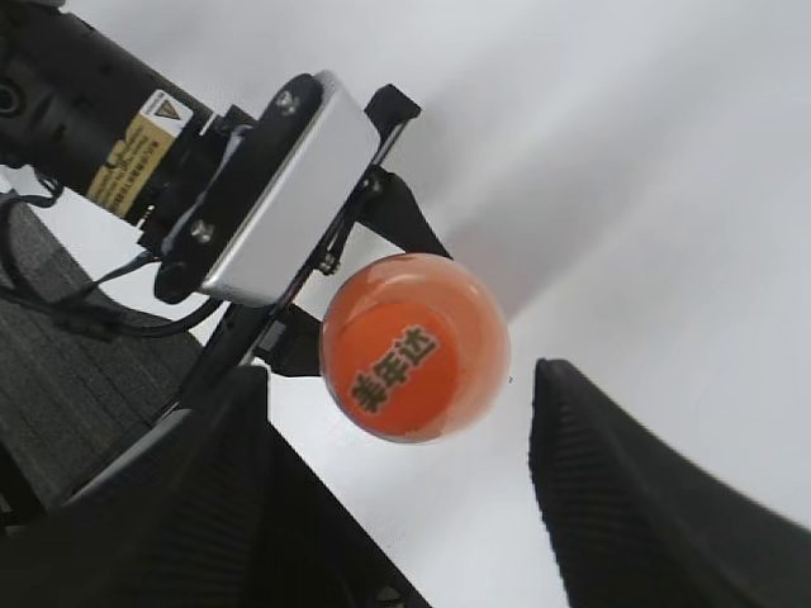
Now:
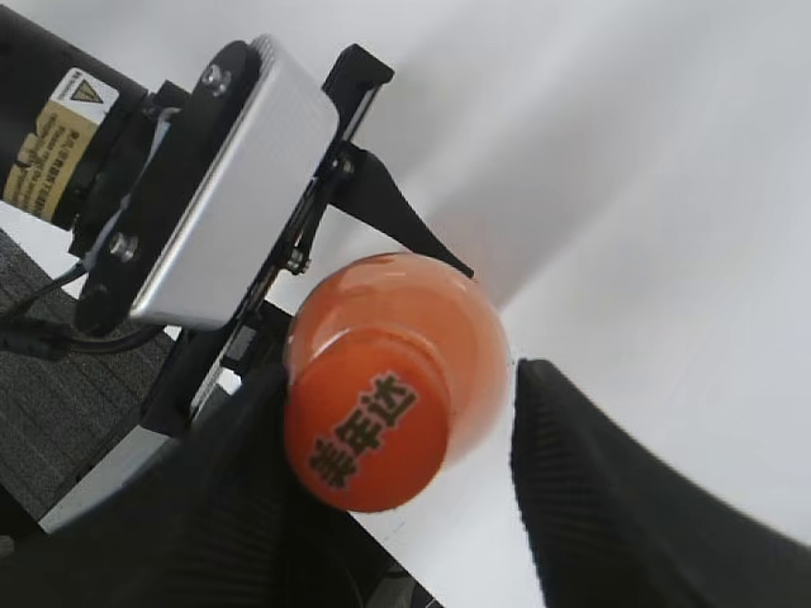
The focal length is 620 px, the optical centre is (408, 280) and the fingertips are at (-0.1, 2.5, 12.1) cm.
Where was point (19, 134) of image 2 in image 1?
[110, 140]
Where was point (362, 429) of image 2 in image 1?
[394, 367]
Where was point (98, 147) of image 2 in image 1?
[172, 156]
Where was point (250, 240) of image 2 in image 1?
[303, 231]
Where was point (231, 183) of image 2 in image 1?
[293, 184]
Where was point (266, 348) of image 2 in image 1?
[294, 342]
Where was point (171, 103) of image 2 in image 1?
[242, 122]
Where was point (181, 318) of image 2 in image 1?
[242, 292]
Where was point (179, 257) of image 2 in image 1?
[247, 241]
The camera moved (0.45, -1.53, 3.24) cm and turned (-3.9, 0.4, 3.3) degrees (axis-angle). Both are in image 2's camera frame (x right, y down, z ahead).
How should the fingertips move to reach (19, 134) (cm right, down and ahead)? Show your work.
Same point in image 1: (110, 140)
Lens distortion: small
With the camera's turn undone = (110, 140) rotated by (3.9, -0.4, -3.3) degrees = (91, 112)
Shift in x = 91 - 19 = 72 px
Pixels from centre = 91 - 408 = -317 px
Depth = (focal length * move right - pixels from centre * move ahead) / shift = (620 * 0.45 - (-317) * 3.24) / 72 = (279 - (-1027.08)) / 72 = 1306.08 / 72 = 18.1 cm
Right of the camera = (x - centre x) * depth / focal length = (19 - 408) * 18.1 / 620 = -11.4 cm
Down from the camera = (y - centre y) * depth / focal length = (134 - 280) * 18.1 / 620 = -4.3 cm
Offset = (right, down, depth) - fingertips = (-11.4, -4.3, 18.1) - (-0.1, 2.5, 12.1) = (-11.3, -6.8, 6.0) cm
Between the fingers? no
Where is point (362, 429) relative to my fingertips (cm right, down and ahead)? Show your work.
Same point in image 1: (394, 367)
Lens distortion: small
With the camera's turn undone = (394, 367) rotated by (3.9, -0.4, -3.3) degrees = (394, 325)
Shift in y = 325 - 429 = -104 px
Pixels from centre = 325 - 280 = 45 px
Depth = (focal length * move down - pixels from centre * move ahead) / shift = (620 * (-1.53) - 45 * 3.24) / (-104) = (-948.6 - 145.8) / (-104) = -1094.4 / (-104) = 10.5 cm
Right of the camera = (x - centre x) * depth / focal length = (362 - 408) * 10.5 / 620 = -0.8 cm
Down from the camera = (y - centre y) * depth / focal length = (429 - 280) * 10.5 / 620 = 2.5 cm
Offset = (right, down, depth) - fingertips = (-0.8, 2.5, 10.5) - (-0.1, 2.5, 12.1) = (-0.7, 0.0, -1.6) cm
Between the fingers? yes
